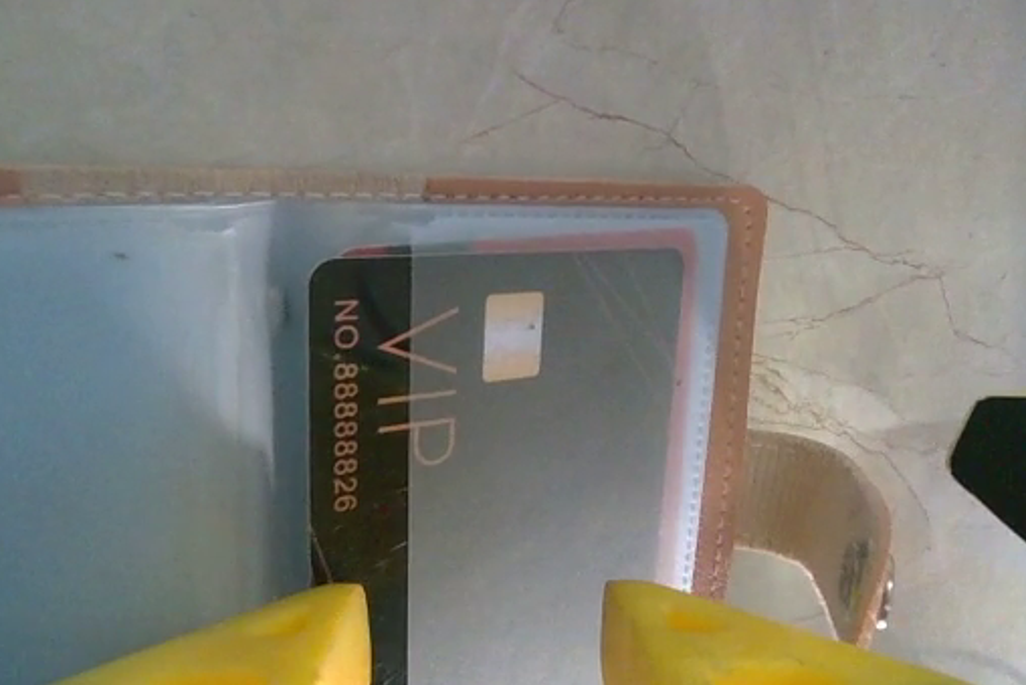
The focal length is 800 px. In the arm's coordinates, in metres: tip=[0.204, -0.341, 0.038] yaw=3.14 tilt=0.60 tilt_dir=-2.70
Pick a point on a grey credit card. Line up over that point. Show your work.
Grey credit card: pixel (530, 504)
Going straight down, the gripper lands at: (445, 589)
Offset right in the image ≈ 0.013 m
Offset up in the image ≈ 0.008 m
Image right, in the arm's axes = (cos(yaw), sin(yaw)) = (cos(3.14), sin(3.14)) = (-1.000, 0.002)
Image up, in the arm's axes = (-sin(yaw), cos(yaw)) = (-0.002, -1.000)
Move = offset right · image right + offset up · image up = 0.013 · (-1.000, 0.002) + 0.008 · (-0.002, -1.000) = (-0.013, -0.008) m
Target = tip + move = (0.204, -0.341) + (-0.013, -0.008) = (0.191, -0.349) m
Distance to move = √((-0.013)² + (-0.008)²) = 0.015 m
Lined up already (within 0.02 m)? 0.015 < 0.02, so yes
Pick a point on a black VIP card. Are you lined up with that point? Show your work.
Black VIP card: pixel (344, 423)
Going straight down, the gripper lands at: (445, 589)
Offset right in the image ≈ -0.013 m
Offset up in the image ≈ 0.024 m
Image right, in the arm's axes = (cos(yaw), sin(yaw)) = (cos(3.14), sin(3.14)) = (-1.000, 0.002)
Image up, in the arm's axes = (-sin(yaw), cos(yaw)) = (-0.002, -1.000)
Move = offset right · image right + offset up · image up = -0.013 · (-1.000, 0.002) + 0.024 · (-0.002, -1.000) = (0.013, -0.024) m
Target = tip + move = (0.204, -0.341) + (0.013, -0.024) = (0.217, -0.365) m
Distance to move = √(0.013² + (-0.024)²) = 0.027 m
Lined up (within 0.02 m)? 0.027 ≥ 0.02, so no
